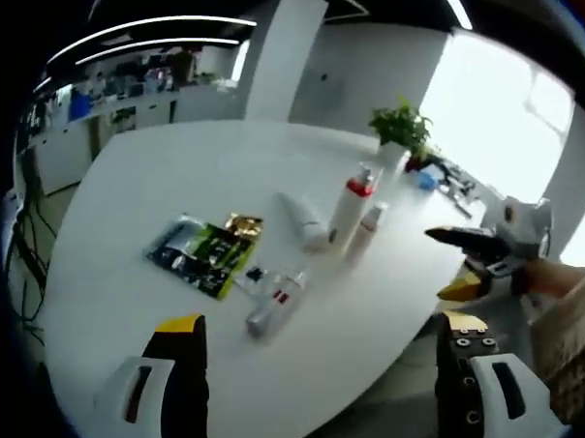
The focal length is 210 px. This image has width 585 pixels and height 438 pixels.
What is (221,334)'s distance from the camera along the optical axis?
20.6cm

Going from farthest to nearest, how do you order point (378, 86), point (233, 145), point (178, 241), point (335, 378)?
1. point (378, 86)
2. point (233, 145)
3. point (178, 241)
4. point (335, 378)

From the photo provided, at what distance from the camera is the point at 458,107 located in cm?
140.2

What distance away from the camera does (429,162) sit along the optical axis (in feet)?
2.980

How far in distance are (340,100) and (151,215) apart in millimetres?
2943

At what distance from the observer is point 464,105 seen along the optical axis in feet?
4.387

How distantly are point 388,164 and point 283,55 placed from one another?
2.230 m

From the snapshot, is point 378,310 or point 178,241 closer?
point 378,310

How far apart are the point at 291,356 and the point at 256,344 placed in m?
0.043

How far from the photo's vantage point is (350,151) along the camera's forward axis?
3.115ft

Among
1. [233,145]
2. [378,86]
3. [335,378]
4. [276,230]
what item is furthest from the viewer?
[378,86]

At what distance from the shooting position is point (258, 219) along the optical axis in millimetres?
388

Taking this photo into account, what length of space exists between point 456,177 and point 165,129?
5.760ft

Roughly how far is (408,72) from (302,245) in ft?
8.610

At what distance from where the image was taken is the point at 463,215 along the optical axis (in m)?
0.733

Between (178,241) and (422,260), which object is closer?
(178,241)

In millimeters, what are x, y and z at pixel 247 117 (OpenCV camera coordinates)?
(-634, -1370, 2499)

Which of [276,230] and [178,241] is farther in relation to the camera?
[276,230]

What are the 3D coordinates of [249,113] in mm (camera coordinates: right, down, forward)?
(-607, -1416, 2472)

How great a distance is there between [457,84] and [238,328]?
263.6 centimetres

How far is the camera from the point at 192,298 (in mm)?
233

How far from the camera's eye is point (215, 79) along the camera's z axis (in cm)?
388.5

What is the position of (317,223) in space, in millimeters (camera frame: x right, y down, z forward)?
(44, 9, 367)
